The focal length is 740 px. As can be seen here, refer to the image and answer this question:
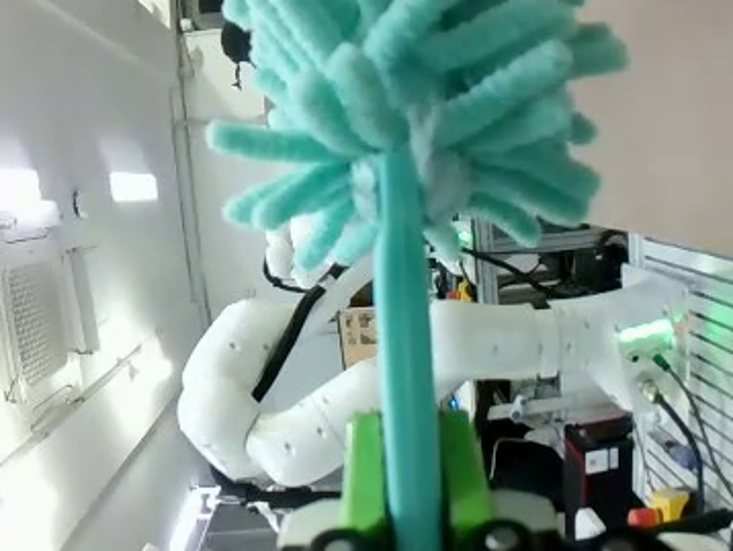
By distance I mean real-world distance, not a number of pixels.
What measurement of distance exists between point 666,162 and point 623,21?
0.569ft

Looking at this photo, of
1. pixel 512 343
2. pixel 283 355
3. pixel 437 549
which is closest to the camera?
pixel 437 549

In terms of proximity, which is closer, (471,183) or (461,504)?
(461,504)

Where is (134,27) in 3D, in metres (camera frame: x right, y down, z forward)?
(-1.678, -1.772, 4.906)

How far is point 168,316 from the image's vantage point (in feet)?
16.893

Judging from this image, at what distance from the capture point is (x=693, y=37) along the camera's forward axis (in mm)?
582

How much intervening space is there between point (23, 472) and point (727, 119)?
2870 mm

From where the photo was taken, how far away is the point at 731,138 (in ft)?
1.791

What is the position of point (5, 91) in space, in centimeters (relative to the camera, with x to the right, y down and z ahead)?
(-159.7, -80.2, 290.7)

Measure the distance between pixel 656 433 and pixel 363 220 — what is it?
106.2 cm

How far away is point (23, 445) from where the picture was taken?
9.000 feet

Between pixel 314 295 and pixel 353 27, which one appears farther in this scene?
pixel 314 295

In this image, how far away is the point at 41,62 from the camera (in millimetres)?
3334

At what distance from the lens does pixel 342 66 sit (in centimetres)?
12.1

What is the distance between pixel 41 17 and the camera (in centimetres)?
332.4

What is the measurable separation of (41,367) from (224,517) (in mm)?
2480

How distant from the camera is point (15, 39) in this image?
3.027m

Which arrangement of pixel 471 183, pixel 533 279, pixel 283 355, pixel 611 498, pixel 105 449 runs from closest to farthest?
pixel 471 183 < pixel 283 355 < pixel 611 498 < pixel 533 279 < pixel 105 449

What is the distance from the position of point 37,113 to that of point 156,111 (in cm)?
221.9

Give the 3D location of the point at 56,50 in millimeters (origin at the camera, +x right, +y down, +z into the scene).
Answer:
(-1636, -1174, 3509)

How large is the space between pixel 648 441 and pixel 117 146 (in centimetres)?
408.0

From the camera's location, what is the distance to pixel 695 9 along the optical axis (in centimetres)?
56.7

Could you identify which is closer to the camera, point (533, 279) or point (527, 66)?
point (527, 66)
